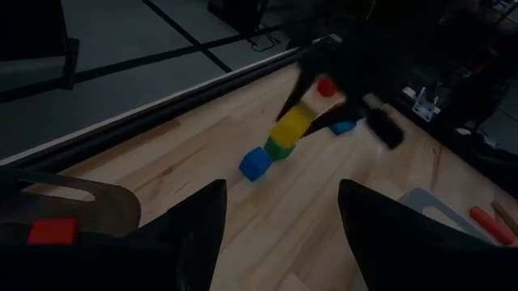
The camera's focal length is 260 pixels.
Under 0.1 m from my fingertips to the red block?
no
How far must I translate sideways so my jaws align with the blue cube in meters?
0.018 m to the left
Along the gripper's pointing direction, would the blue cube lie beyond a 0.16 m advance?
yes
